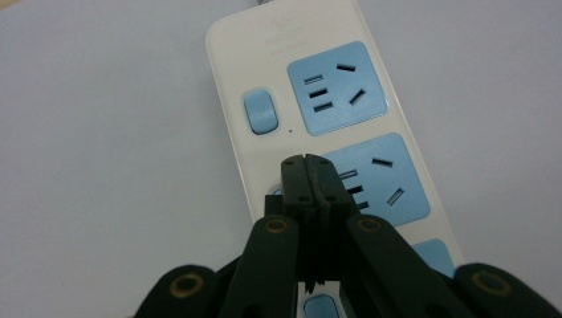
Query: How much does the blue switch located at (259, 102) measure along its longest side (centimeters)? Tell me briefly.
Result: Estimated 2.0 centimeters.
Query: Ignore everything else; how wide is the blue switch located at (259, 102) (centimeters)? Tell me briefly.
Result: I'd estimate 1.2 centimeters.
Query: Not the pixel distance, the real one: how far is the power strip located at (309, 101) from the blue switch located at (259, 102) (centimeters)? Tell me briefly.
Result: roughly 2.1 centimeters
